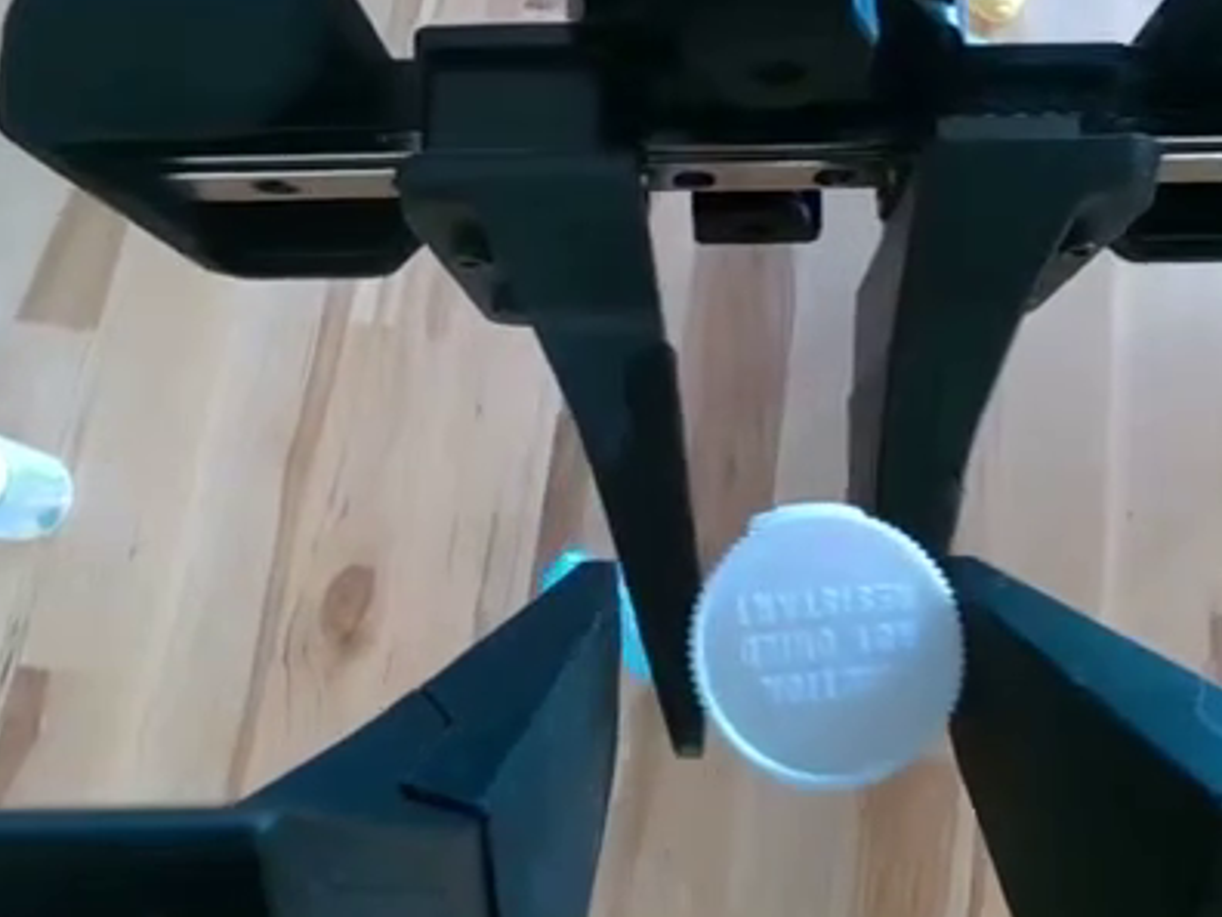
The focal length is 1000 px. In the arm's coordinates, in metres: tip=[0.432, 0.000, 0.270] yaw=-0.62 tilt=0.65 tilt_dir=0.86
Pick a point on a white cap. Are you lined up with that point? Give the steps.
White cap: at (825, 615)
Where the gripper would land if it went straight down: (794, 599)
Gap right in the picture ≈ 0.000 m
Gap up in the picture ≈ -0.004 m
Picture right, in the arm's axes = (cos(yaw), sin(yaw)) = (cos(-0.62), sin(-0.62)) = (0.814, -0.581)
Picture up, in the arm's axes = (-sin(yaw), cos(yaw)) = (0.581, 0.814)
Move = gap right × picture right + gap up × picture up = 0.000 × (0.814, -0.581) + (-0.004) × (0.581, 0.814) = (-0.002, -0.003) m
Target = tip + move = (0.432, 0.000) + (-0.002, -0.003) = (0.430, -0.003) m
Length of the move = √((-0.002)² + (-0.003)²) = 0.004 m
Lined up (within 0.02 m)? 0.004 < 0.02, so yes
